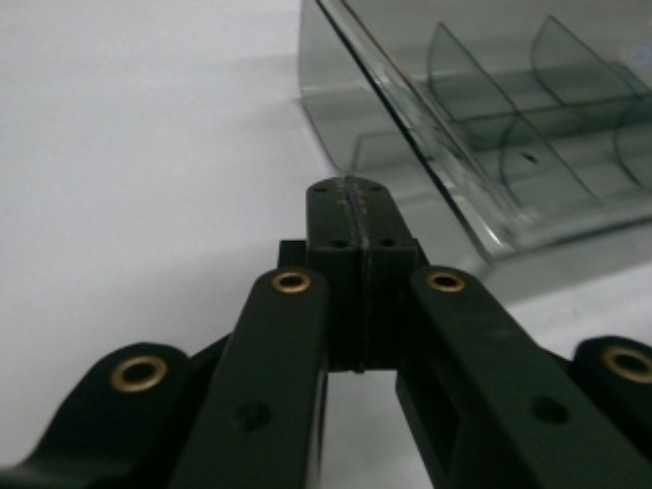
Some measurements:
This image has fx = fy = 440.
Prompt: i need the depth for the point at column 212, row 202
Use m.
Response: 0.148 meters.

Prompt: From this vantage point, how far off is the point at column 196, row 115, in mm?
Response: 171 millimeters.

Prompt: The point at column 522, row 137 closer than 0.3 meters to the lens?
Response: Yes.

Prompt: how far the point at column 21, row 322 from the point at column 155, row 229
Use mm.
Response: 44 millimeters.

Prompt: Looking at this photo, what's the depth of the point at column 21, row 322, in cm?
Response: 11.7 centimeters.

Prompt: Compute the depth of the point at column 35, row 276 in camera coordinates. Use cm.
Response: 12.5 centimeters.

